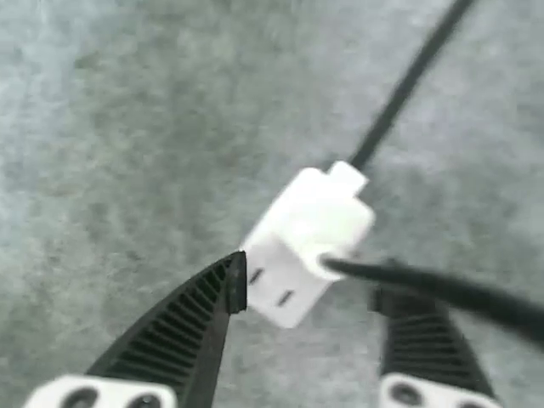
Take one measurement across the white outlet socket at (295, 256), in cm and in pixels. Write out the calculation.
Physical size ≈ 6.6 cm
Opposite edges: (255, 310), (359, 173)
Size in the image = √((359 - 255)² + (310 - 173)²) = 172 px
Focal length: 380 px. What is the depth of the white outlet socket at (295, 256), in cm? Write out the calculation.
Depth = focal length × physical size / size in the image = 380 × 6.6 / 172 = 14.6 cm
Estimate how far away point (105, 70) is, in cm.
14.8
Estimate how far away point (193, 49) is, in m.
0.144
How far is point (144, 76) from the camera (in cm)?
14.7
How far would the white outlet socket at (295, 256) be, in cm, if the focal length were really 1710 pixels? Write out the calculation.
Depth = focal length × physical size / size in the image = 1710 × 6.6 / 172 = 65.6 cm
